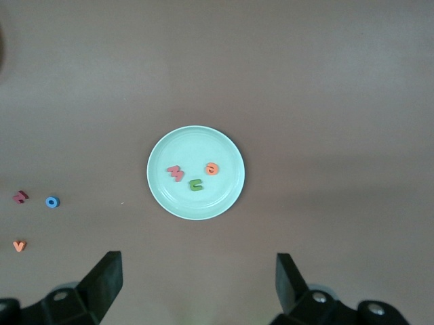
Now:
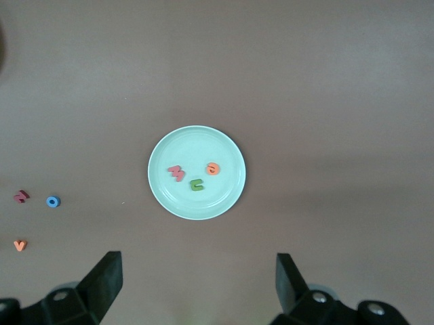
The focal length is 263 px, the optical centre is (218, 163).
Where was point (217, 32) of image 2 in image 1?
[215, 32]
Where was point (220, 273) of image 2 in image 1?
[219, 273]
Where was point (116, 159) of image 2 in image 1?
[116, 159]
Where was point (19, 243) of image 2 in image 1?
[18, 243]
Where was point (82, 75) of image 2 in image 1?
[81, 75]
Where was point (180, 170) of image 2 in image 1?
[179, 170]
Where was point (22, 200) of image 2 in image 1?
[21, 201]
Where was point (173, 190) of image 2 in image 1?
[173, 190]
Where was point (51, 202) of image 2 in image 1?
[51, 202]
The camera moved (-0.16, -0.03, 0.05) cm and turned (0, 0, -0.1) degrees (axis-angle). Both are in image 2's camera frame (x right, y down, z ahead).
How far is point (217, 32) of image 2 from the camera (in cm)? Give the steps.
In image 1: (215, 32)
Lens distortion: small
With the camera's turn undone = (215, 32) rotated by (0, 0, 0.1) degrees = (215, 32)
Parallax in x = 215 − 217 = -2 px, too small to triangulate
Estimated depth ≈ 49.8 cm
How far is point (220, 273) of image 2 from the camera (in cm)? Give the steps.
In image 1: (219, 273)
Lens distortion: small
With the camera's turn undone = (219, 273) rotated by (0, 0, 0.1) degrees = (219, 273)
Parallax in x = 219 − 220 = -1 px, too small to triangulate
Estimated depth ≈ 60.8 cm
